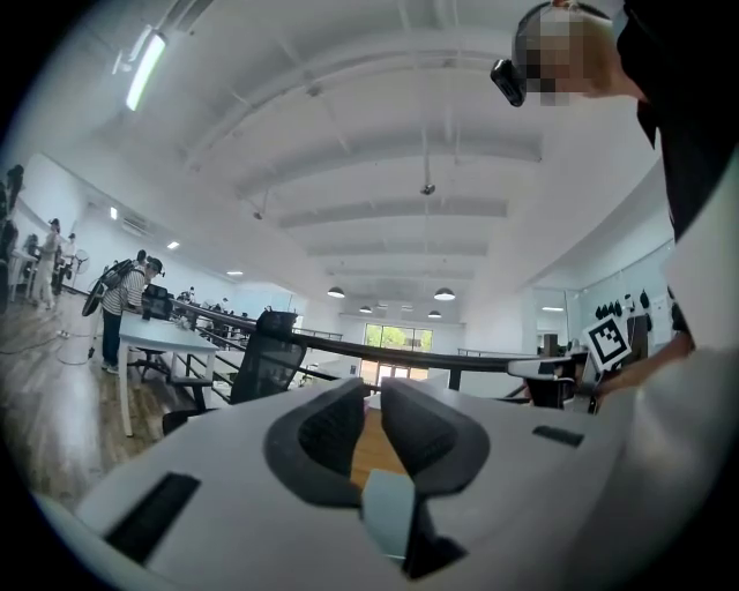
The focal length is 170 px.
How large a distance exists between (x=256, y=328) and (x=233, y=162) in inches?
132.01

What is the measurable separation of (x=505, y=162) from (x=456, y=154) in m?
0.784

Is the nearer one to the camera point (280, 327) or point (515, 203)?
point (280, 327)

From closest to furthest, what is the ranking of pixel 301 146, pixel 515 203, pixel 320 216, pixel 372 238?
1. pixel 301 146
2. pixel 515 203
3. pixel 320 216
4. pixel 372 238

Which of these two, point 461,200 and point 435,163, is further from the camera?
point 461,200

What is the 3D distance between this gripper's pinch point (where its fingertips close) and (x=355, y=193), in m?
3.719

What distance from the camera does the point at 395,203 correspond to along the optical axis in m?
3.434

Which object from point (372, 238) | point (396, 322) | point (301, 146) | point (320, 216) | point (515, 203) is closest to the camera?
point (301, 146)

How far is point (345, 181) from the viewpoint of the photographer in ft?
9.526

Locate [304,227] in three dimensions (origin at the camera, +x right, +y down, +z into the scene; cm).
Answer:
(-173.8, -175.9, 432.7)

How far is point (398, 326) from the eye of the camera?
6.226 meters

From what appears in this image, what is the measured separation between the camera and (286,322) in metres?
0.941

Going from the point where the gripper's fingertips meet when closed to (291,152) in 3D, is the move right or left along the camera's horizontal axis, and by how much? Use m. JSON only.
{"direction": "left", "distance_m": 1.270}

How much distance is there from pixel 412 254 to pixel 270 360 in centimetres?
448.5

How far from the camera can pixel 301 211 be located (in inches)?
150.99

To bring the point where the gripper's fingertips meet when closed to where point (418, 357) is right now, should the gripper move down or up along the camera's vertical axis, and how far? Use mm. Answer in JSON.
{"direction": "down", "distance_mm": 286}

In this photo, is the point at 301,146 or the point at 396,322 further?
the point at 396,322

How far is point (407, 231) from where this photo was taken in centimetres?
409.5

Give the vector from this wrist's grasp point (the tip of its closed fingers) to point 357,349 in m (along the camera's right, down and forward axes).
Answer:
(-0.078, 0.269, 0.874)

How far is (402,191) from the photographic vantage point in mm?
2988

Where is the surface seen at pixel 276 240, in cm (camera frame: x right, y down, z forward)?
(-258.2, -148.0, 440.5)

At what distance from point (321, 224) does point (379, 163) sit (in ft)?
7.559

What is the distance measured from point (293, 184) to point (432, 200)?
275.9 centimetres

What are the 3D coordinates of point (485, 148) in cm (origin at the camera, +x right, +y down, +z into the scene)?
(162.8, -204.8, 174.5)

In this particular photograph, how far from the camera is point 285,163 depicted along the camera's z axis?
8.001 ft

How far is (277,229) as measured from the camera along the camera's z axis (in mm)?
4295

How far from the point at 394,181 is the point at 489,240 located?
2.938 m
